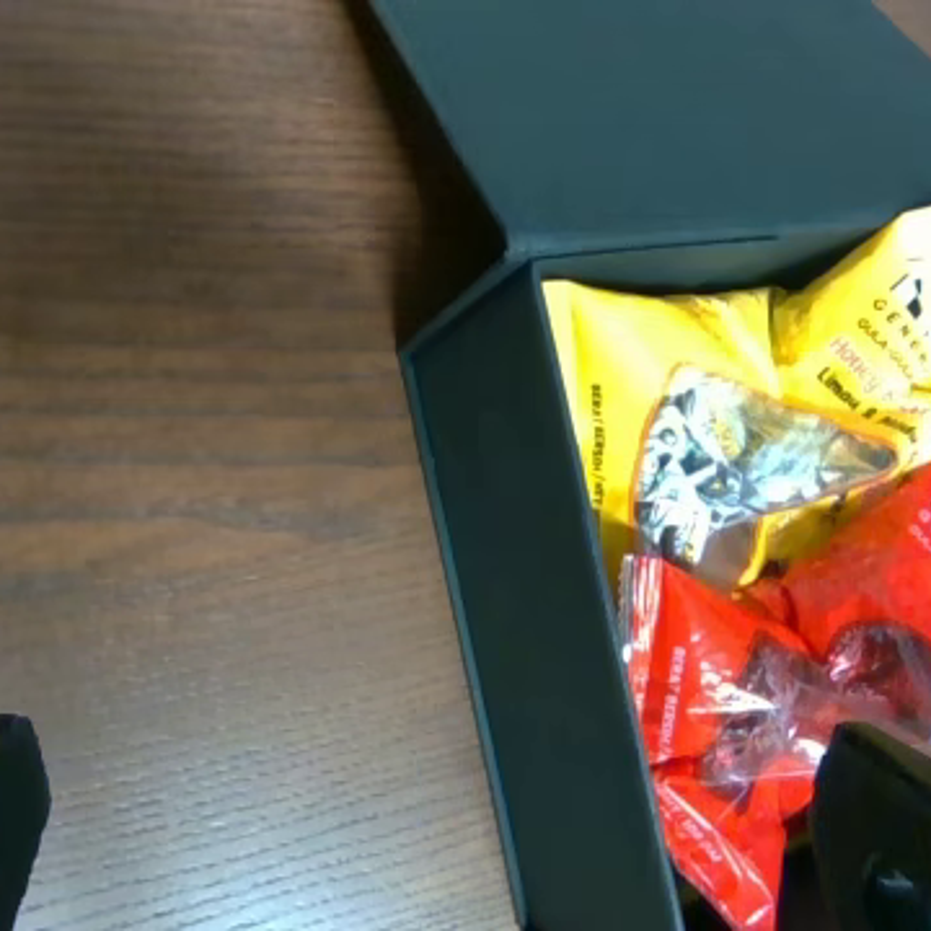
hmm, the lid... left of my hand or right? right
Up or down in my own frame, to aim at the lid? up
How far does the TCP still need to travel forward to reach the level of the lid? roughly 17.8 cm
